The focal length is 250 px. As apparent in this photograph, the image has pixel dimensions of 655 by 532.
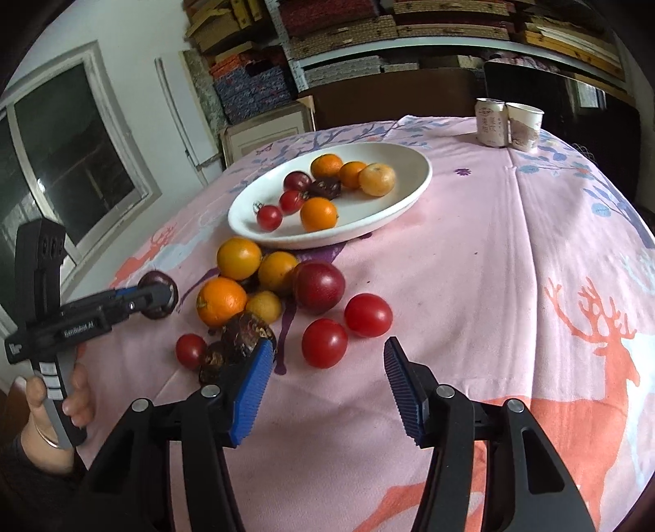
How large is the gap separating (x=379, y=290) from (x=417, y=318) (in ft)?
0.13

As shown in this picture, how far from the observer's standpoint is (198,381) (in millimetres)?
170

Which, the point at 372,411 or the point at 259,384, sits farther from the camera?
the point at 372,411

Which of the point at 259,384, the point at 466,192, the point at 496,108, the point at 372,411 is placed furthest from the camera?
the point at 496,108

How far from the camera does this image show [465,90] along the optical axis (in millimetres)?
760

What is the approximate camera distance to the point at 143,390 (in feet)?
0.57

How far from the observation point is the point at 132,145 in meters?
0.90

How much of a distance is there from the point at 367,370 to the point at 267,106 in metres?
1.59

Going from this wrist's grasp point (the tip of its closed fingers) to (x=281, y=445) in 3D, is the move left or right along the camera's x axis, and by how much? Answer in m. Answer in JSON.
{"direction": "left", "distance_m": 0.029}

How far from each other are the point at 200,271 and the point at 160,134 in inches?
52.36

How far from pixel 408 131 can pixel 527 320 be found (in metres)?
0.49

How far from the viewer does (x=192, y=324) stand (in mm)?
222

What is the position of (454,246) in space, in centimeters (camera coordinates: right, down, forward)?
(11.0, -2.9, 20.2)

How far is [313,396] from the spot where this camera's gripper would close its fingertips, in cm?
4.0

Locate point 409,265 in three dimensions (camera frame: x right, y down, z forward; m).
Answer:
(0.066, -0.011, 0.201)

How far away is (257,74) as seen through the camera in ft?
3.56

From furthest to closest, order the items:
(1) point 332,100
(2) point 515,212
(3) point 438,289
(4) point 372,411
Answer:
(1) point 332,100, (2) point 515,212, (3) point 438,289, (4) point 372,411

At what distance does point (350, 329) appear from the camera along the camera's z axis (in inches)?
6.31

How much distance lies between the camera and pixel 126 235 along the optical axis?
951 mm

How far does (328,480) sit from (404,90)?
1.30 meters

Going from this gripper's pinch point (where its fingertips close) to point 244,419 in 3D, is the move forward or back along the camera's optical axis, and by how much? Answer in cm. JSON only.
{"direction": "back", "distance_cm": 5.9}

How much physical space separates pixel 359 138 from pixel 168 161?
120.9cm

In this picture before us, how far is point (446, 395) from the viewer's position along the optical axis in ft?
0.22

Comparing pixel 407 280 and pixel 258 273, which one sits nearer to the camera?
pixel 407 280

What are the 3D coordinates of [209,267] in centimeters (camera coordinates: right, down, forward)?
(-14.7, -1.5, 28.6)

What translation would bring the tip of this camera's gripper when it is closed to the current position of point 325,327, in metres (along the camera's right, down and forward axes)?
(-0.003, -0.007, 0.023)

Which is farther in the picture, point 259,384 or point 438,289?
point 438,289
